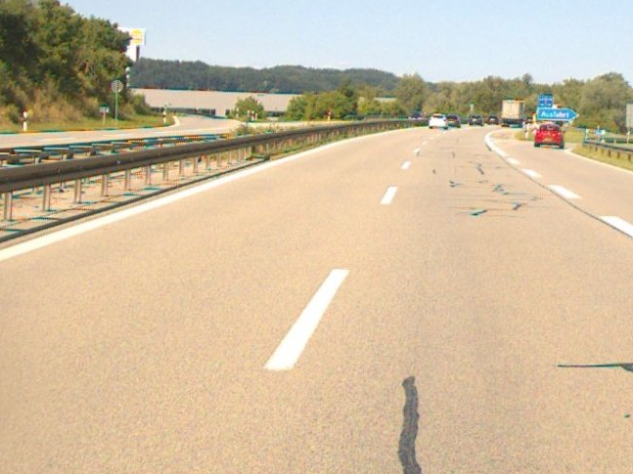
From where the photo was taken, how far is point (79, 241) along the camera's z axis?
18491mm

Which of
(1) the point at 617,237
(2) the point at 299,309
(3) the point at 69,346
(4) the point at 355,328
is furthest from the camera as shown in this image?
(1) the point at 617,237

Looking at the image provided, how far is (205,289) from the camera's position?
1389 centimetres

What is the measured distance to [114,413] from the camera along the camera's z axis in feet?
27.1

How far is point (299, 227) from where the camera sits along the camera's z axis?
836 inches

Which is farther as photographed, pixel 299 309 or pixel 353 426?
pixel 299 309

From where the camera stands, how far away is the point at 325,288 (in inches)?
553

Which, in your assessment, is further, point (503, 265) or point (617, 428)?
point (503, 265)

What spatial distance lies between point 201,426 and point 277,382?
1.31 meters

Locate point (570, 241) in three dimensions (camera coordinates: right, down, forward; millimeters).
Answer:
(3215, 68, 19849)

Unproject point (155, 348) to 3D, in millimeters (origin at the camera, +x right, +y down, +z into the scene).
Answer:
(-1034, 682, 10486)

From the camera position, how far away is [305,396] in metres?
8.82

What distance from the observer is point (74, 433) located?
306 inches

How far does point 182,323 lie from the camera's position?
11.7 meters

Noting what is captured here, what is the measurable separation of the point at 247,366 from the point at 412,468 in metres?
2.82

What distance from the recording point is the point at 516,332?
1124 cm

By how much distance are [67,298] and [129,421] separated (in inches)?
209

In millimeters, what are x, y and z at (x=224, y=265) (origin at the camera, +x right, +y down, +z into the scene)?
(-912, 262, 16072)

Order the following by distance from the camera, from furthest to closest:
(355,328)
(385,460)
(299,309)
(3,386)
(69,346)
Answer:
(299,309), (355,328), (69,346), (3,386), (385,460)

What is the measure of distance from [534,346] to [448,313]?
6.28 ft

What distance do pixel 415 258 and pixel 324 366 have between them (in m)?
7.39

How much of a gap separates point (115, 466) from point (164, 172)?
2638cm
